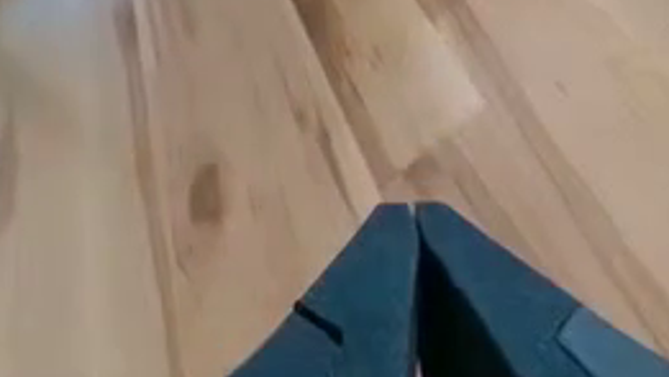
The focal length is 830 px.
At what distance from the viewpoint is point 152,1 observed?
0.46 metres

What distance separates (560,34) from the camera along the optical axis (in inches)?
9.84

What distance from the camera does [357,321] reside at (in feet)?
0.24

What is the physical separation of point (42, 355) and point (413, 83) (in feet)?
0.62

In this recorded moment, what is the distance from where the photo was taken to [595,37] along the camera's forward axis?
0.24m

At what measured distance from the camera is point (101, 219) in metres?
0.37

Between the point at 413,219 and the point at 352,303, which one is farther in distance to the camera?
the point at 413,219

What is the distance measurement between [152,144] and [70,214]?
5.3 cm

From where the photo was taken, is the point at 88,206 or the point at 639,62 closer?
the point at 639,62

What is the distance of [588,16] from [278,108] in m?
0.13

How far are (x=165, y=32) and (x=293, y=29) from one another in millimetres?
105

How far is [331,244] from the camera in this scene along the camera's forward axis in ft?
0.88

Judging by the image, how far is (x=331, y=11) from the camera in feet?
1.10

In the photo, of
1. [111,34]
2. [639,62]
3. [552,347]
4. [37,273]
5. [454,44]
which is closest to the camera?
[552,347]

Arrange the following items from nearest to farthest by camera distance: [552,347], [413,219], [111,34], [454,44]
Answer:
[552,347] < [413,219] < [454,44] < [111,34]

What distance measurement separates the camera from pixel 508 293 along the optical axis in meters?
0.08

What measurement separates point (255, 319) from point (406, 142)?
75 mm

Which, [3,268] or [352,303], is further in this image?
[3,268]

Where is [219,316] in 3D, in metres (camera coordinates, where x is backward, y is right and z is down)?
(-0.286, -0.039, 0.042)

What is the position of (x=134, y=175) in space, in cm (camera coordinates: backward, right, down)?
(-37.0, -8.8, -0.6)

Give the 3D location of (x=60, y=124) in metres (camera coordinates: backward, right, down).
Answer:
(-0.447, -0.147, -0.035)

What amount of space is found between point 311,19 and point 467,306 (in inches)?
10.93

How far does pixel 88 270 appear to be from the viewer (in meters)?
0.35
